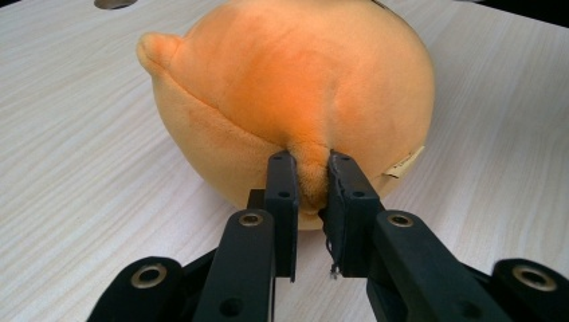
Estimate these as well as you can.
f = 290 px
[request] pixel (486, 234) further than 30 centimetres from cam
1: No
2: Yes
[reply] 1
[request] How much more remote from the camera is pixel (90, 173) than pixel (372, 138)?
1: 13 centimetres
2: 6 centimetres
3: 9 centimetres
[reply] 3
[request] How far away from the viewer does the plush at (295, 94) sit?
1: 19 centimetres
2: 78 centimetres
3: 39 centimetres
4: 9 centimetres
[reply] 4
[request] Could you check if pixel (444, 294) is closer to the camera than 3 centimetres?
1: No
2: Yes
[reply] 1
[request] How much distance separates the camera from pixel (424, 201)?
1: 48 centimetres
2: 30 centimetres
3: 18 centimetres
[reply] 3
